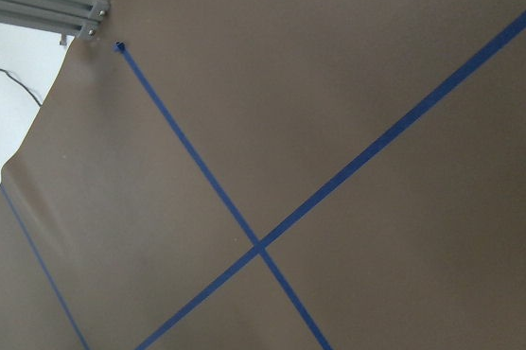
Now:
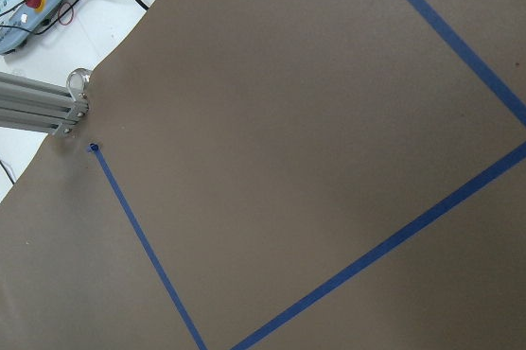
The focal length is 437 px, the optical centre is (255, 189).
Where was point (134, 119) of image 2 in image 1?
[159, 9]
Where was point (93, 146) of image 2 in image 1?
[119, 44]
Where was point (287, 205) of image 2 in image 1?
[325, 73]
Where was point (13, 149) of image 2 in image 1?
[37, 74]
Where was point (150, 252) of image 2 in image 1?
[188, 144]
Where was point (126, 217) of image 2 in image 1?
[160, 113]
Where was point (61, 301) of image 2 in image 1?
[104, 206]
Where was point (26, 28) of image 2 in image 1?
out of view
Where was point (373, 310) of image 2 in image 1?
[421, 166]
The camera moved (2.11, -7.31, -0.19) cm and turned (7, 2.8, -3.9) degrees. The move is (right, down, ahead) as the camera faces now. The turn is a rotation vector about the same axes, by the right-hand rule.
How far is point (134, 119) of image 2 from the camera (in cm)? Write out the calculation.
In image 1: (159, 9)
Lens distortion: small
Corrected for the turn = (159, 9) rotated by (-7, -2.8, 3.9) degrees = (151, 61)
Shift in y = 61 - 119 = -58 px
Pixels from centre = 61 - 189 = -128 px
Depth = (focal length * move down - pixels from centre * move ahead) / shift = (437 * (-7.31) - (-128) * (-0.19)) / (-58) = (-3194.47 - 24.32) / (-58) = -3218.79 / (-58) = 55.5 cm
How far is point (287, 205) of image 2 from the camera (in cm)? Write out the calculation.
In image 1: (325, 73)
Lens distortion: small
Corrected for the turn = (325, 73) rotated by (-7, -2.8, 3.9) degrees = (308, 133)
Shift in y = 133 - 205 = -72 px
Pixels from centre = 133 - 189 = -56 px
Depth = (focal length * move down - pixels from centre * move ahead) / shift = (437 * (-7.31) - (-56) * (-0.19)) / (-72) = (-3194.47 - 10.64) / (-72) = -3205.11 / (-72) = 44.5 cm
